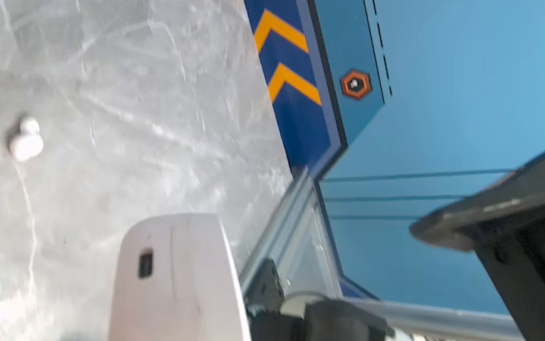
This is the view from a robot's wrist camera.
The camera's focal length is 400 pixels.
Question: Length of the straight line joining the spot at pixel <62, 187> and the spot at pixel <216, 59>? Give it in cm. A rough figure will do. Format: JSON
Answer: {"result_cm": 26}

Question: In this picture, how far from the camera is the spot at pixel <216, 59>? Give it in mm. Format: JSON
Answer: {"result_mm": 477}

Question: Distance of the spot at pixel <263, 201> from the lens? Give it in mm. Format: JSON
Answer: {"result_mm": 570}

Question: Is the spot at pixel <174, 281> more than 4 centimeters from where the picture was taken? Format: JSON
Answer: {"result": true}

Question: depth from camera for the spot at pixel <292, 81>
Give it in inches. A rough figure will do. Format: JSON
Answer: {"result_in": 26}

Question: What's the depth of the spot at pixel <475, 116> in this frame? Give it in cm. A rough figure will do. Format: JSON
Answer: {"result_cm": 62}

